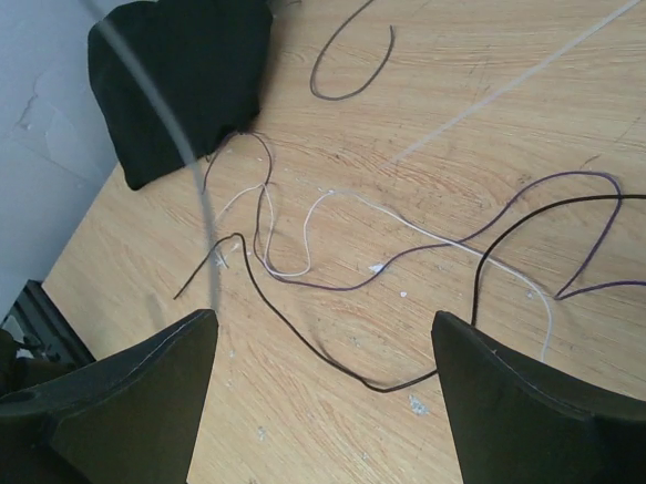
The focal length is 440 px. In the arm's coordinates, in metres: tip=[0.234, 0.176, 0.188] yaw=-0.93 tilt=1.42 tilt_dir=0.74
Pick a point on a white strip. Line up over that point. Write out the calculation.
White strip: pixel (582, 38)
Where the gripper would land: (487, 407)
Offset right in the image ≈ 0.124 m
Offset up in the image ≈ 0.265 m
Image right, in the arm's axes = (cos(yaw), sin(yaw)) = (cos(-0.93), sin(-0.93)) = (0.598, -0.802)
Image up, in the arm's axes = (-sin(yaw), cos(yaw)) = (0.802, 0.598)
Move = offset right × image right + offset up × image up = 0.124 × (0.598, -0.802) + 0.265 × (0.802, 0.598) = (0.287, 0.059) m
Target = tip + move = (0.234, 0.176) + (0.287, 0.059) = (0.521, 0.235) m
Distance to move = √(0.287² + 0.059²) = 0.293 m
Already lined up (within 0.02 m)? 0.293 ≥ 0.02, so no
